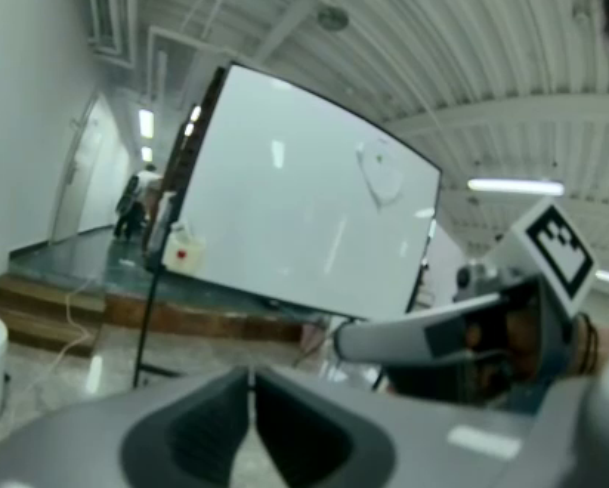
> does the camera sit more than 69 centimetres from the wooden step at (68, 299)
Yes
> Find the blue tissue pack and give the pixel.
I can't tell, because I don't see any blue tissue pack.
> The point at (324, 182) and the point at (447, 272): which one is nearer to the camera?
The point at (324, 182)
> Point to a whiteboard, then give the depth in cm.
(291, 198), 86.5 centimetres
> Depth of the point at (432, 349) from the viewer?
Roughly 11.5 centimetres
